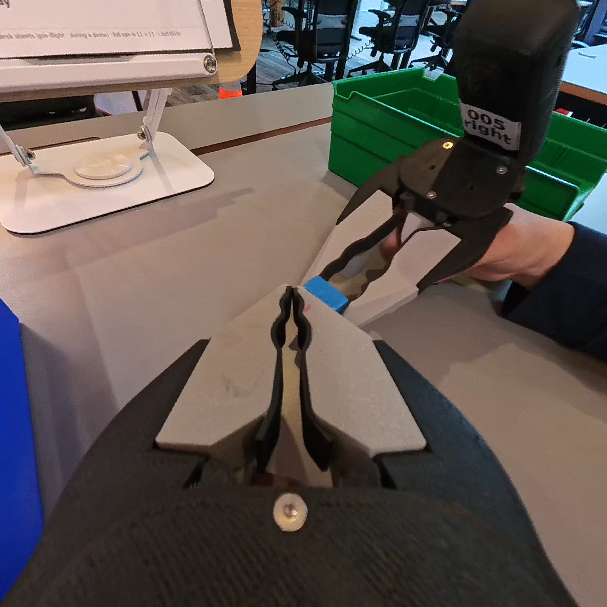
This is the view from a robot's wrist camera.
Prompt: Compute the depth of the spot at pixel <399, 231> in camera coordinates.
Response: about 235 millimeters

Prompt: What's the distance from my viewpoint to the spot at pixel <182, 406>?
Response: about 71 millimeters

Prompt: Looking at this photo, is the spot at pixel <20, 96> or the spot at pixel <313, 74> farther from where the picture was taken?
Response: the spot at pixel <313, 74>

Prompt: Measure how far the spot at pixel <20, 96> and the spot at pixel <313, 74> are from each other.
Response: about 3302 millimeters

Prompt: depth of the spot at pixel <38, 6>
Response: about 189 millimeters

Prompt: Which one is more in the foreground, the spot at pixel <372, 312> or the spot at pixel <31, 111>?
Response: the spot at pixel <372, 312>

